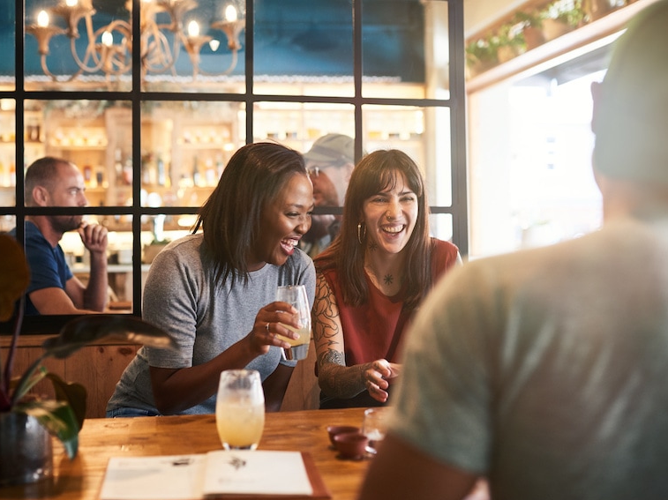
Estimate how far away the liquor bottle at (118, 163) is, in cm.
351.6
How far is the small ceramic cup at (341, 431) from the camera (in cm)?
149.3
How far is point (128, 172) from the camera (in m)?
3.156
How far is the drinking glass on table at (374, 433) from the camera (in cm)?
147.5
